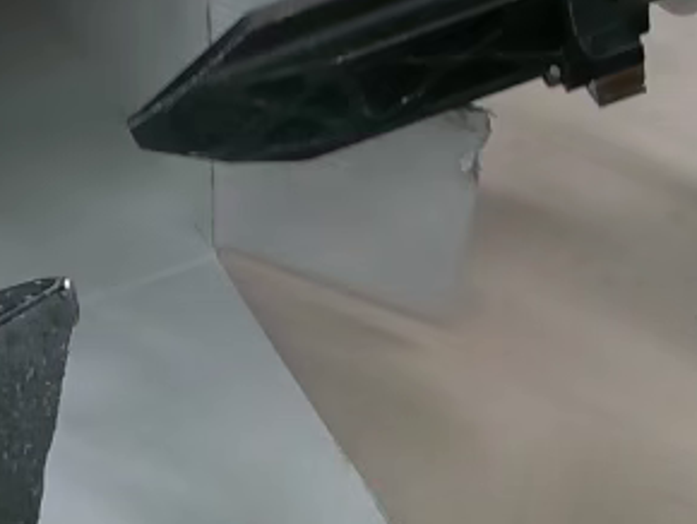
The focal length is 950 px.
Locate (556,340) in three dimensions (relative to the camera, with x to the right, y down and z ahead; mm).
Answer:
(47, 17, 212)

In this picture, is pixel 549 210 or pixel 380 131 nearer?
pixel 380 131

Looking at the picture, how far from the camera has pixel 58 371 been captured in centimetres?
9.8

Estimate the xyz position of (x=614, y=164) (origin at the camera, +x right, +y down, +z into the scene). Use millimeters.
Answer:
(74, -28, 264)

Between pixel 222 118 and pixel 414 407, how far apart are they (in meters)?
0.075

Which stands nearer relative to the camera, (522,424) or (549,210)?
(522,424)

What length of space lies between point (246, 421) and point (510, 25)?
0.303 ft

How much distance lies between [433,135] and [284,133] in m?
0.042

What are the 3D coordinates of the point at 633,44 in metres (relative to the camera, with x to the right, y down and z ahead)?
(0.047, -0.036, 0.155)

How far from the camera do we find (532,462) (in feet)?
0.615

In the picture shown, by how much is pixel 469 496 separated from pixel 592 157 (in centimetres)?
12.2

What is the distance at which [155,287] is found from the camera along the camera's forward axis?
21.4 cm

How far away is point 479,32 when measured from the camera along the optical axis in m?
0.147

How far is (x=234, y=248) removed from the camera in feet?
0.739

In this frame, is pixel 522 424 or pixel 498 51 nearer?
pixel 498 51

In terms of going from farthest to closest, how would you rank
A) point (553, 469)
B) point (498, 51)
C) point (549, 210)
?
point (549, 210) > point (553, 469) > point (498, 51)

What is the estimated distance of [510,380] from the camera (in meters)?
0.203

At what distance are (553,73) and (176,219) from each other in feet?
0.351

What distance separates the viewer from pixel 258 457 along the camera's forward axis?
0.183m

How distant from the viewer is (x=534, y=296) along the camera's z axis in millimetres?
222

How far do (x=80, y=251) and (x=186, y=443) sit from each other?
0.061 m

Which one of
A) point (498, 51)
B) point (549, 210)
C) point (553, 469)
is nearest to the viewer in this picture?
point (498, 51)

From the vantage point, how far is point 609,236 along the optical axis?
240mm
